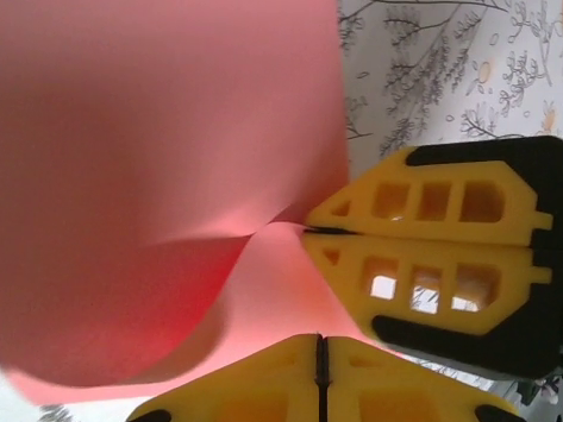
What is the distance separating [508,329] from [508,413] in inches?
1.30

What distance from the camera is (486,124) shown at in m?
0.198

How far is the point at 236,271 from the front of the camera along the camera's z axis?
0.126 metres

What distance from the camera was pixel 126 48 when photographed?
0.294 feet

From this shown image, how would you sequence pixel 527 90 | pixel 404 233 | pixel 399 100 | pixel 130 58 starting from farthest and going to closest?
pixel 527 90, pixel 399 100, pixel 404 233, pixel 130 58

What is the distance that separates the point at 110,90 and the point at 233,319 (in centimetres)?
6.9

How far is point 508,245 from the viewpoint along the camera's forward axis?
96 millimetres

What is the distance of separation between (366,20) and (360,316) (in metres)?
0.082

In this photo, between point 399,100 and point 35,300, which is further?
point 399,100

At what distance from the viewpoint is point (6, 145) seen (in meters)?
0.082

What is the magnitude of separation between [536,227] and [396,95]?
2.80 inches

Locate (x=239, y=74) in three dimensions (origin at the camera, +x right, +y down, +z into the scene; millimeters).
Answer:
(-10, -32, 107)

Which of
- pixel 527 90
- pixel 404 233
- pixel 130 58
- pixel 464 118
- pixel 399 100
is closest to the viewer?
pixel 130 58

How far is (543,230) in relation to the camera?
9.3 cm

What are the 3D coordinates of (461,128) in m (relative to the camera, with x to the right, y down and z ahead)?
(0.074, -0.034, 0.184)

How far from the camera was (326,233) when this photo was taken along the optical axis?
12.8 centimetres

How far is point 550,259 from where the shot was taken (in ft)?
0.296

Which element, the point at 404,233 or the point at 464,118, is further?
the point at 464,118

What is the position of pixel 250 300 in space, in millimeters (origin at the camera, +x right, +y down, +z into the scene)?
(-8, 25, 131)

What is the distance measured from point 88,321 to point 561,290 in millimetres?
97

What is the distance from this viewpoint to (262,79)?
0.112 meters

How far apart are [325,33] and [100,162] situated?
2.59 inches

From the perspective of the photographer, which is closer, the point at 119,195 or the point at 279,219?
the point at 119,195
